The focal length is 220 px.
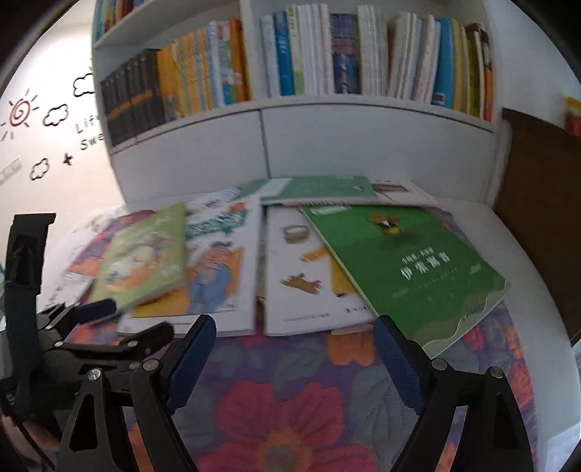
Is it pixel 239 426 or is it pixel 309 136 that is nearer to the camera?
pixel 239 426

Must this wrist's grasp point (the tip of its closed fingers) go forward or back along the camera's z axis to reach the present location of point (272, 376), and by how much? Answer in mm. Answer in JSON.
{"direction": "forward", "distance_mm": 25}

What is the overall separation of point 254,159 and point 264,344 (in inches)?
14.78

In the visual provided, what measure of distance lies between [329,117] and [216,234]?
28.8cm

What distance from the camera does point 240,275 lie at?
22.1 cm

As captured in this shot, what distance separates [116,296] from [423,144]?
0.56 m

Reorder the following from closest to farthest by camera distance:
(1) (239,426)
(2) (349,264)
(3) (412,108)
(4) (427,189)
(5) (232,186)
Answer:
(1) (239,426) < (2) (349,264) < (3) (412,108) < (4) (427,189) < (5) (232,186)

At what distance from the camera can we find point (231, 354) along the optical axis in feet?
0.56

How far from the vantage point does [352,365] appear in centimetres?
15.5

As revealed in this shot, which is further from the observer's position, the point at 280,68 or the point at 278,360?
the point at 280,68

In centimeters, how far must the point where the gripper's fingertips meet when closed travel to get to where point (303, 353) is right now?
5.6

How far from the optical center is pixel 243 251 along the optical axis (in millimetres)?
246

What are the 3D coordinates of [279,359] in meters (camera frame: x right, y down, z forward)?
(-0.011, 0.081, 0.164)

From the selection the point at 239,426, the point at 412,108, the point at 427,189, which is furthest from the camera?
the point at 427,189

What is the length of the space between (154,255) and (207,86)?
38.9cm

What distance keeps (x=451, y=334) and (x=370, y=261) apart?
0.10 meters

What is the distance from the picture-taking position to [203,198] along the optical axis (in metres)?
0.44

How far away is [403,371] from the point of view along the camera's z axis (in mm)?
72

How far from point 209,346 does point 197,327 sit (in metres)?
0.01

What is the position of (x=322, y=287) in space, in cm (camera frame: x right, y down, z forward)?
(2.6, 2.8, 19.8)

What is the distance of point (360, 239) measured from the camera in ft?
0.76

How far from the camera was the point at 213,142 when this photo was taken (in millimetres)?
410

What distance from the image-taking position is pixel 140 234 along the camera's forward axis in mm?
318

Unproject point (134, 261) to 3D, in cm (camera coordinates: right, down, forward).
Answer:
(-23.0, 0.6, 26.4)

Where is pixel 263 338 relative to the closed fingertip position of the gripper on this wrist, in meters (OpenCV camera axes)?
(-0.027, 0.033, 0.051)

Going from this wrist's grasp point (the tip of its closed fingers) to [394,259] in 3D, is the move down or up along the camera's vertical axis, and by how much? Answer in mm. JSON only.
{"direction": "up", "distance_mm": 34}

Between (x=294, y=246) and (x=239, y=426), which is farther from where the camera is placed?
(x=294, y=246)
